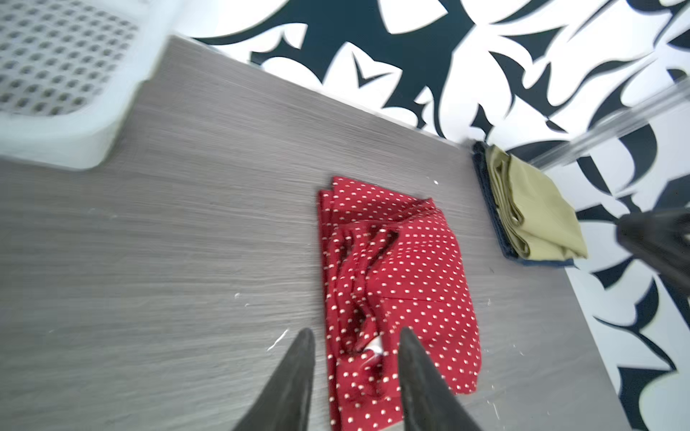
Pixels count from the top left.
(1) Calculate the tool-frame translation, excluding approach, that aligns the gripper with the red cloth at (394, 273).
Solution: Right: 2.1 in, then down: 4.4 in
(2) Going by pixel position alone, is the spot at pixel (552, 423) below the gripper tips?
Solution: Yep
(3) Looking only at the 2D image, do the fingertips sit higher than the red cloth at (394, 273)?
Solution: Nope
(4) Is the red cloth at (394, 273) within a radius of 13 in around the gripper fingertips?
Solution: Yep
